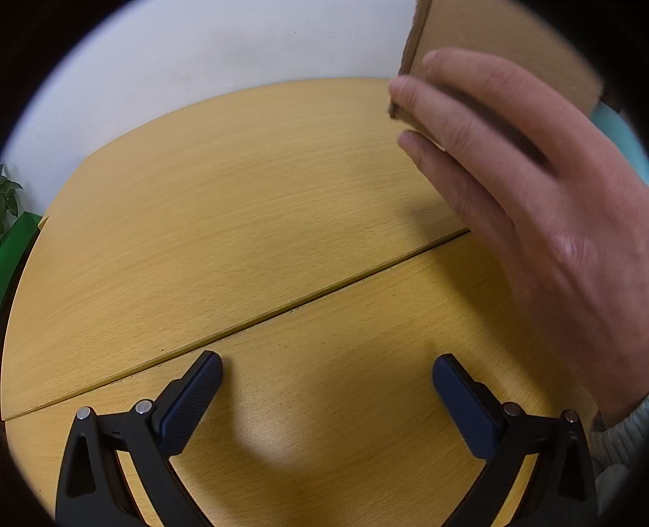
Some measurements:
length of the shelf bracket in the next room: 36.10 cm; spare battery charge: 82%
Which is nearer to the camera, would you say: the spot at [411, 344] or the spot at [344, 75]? spot at [411, 344]
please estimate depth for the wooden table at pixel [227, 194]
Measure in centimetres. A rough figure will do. 19
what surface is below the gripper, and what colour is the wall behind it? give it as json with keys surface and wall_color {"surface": "wooden table", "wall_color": "white"}
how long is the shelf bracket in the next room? the shelf bracket is 36.10 cm long.
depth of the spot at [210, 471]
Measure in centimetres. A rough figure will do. 8
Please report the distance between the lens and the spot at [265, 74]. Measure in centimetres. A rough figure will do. 56
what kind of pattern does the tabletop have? fine wood grain
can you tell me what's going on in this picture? a hand is holding a piece of brown cardboard over a light wooden table, with two black gripper fingers in the foreground.
